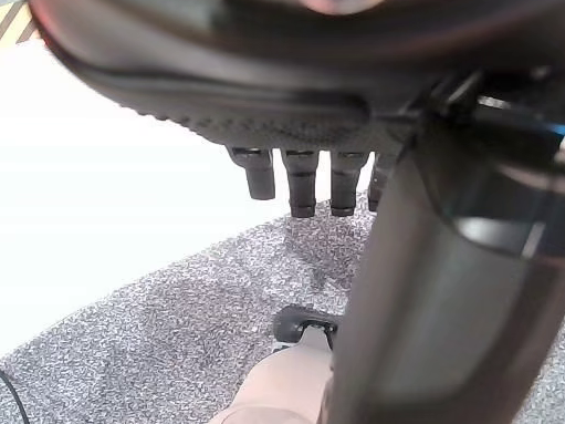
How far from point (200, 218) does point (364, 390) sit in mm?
469

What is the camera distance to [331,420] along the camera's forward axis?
11.1 cm

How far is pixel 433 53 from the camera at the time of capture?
0.07 m

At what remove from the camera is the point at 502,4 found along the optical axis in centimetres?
6.5

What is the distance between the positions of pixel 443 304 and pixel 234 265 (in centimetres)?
46.2

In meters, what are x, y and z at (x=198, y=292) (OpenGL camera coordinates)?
(-0.123, -0.119, -0.501)

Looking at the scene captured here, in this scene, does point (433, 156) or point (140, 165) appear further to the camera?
point (140, 165)

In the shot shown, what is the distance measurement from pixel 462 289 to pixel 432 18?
2.14 inches

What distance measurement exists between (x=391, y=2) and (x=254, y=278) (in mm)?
459

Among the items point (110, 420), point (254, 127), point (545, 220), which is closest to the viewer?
point (545, 220)

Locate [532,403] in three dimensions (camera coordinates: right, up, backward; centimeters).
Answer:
(36.6, -28.0, -44.3)

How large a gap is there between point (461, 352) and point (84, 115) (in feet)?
2.06

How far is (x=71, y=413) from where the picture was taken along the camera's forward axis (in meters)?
0.48

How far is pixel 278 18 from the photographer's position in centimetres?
7.3

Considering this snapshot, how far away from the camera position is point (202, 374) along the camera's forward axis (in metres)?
0.48

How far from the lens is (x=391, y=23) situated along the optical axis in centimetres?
7.1

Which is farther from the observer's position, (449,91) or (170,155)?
(170,155)

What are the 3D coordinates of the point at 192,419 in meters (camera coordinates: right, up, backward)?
(-0.126, -0.292, -0.470)

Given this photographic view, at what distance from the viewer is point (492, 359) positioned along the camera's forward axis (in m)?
0.06

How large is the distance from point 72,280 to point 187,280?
0.16 meters

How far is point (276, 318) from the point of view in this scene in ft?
1.59

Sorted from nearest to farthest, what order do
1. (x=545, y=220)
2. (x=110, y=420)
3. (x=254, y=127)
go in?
1. (x=545, y=220)
2. (x=254, y=127)
3. (x=110, y=420)
